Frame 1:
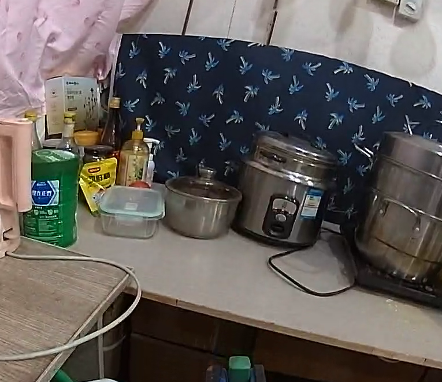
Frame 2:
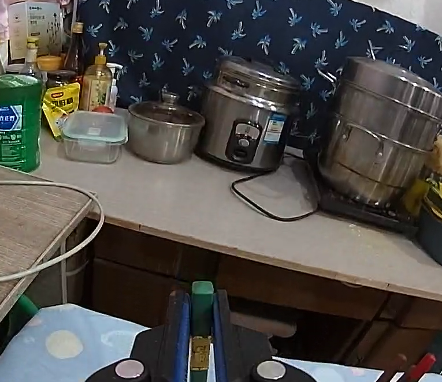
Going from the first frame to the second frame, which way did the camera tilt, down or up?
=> down
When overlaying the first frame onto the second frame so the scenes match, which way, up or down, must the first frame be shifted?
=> up
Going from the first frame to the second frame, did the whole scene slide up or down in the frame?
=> up
